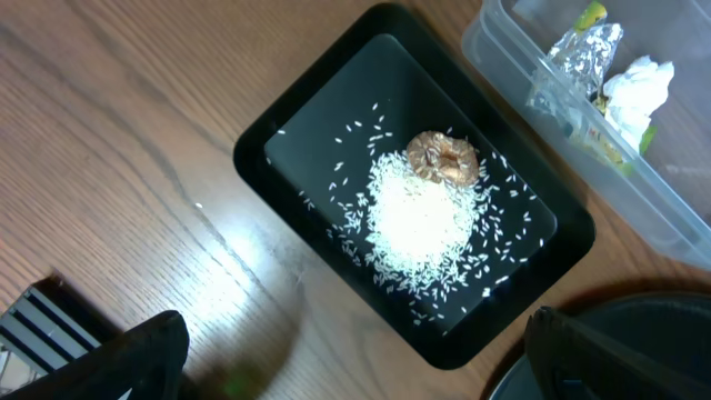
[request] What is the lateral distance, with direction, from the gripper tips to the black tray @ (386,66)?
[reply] Approximately 2.5 cm to the right.
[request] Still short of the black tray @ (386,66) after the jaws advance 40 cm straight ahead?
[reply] no
